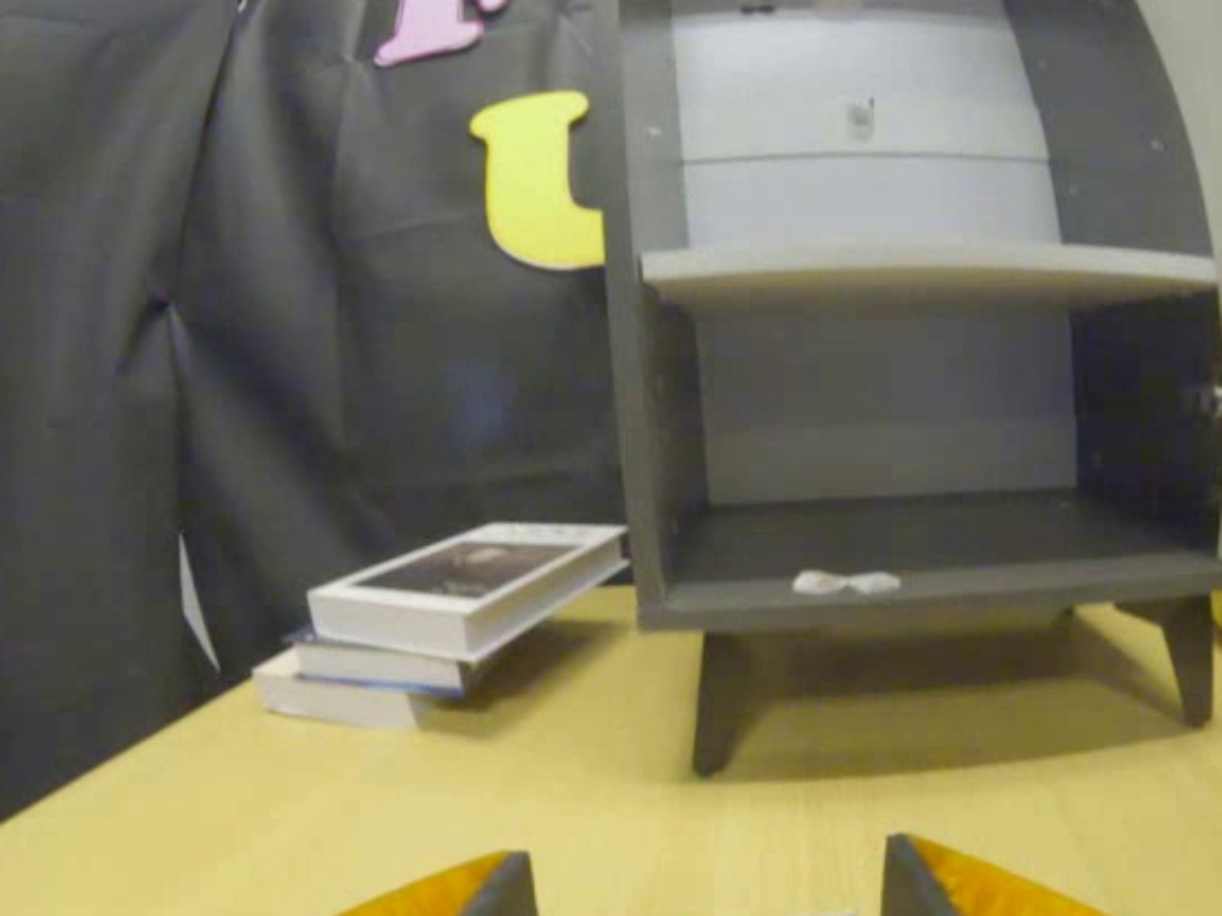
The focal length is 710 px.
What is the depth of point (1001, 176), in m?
0.59
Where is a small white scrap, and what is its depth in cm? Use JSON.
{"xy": [834, 584], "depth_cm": 41.3}
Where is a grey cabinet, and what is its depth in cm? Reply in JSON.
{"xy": [903, 273], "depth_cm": 36.7}
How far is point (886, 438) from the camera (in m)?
0.65
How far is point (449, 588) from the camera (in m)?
0.54
